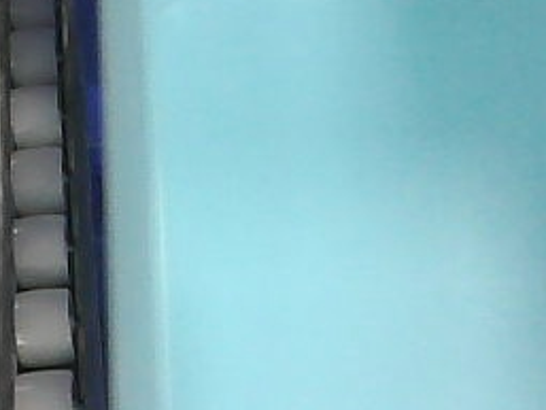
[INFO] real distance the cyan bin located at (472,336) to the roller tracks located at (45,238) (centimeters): 24
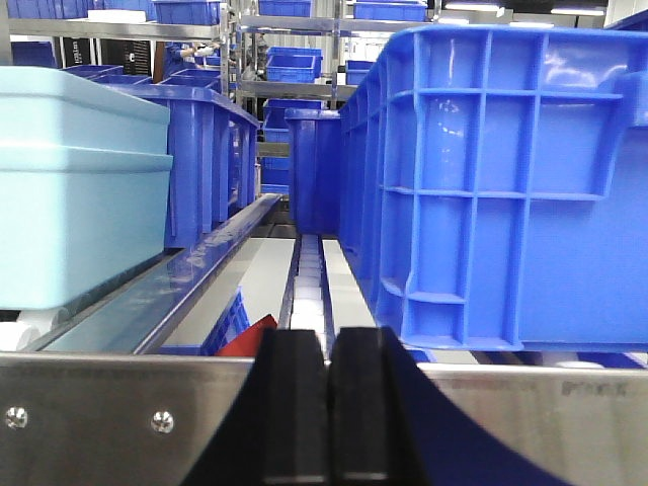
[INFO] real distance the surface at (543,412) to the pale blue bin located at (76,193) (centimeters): 29
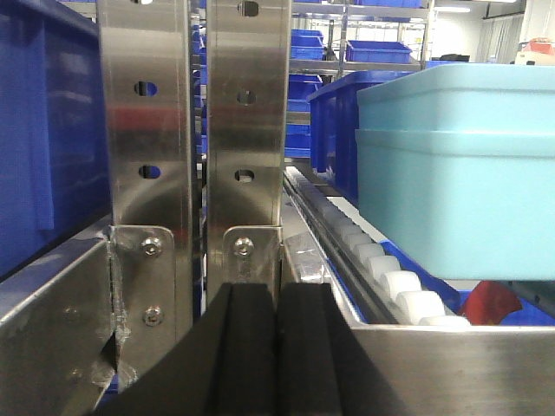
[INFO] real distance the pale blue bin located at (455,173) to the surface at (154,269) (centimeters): 19
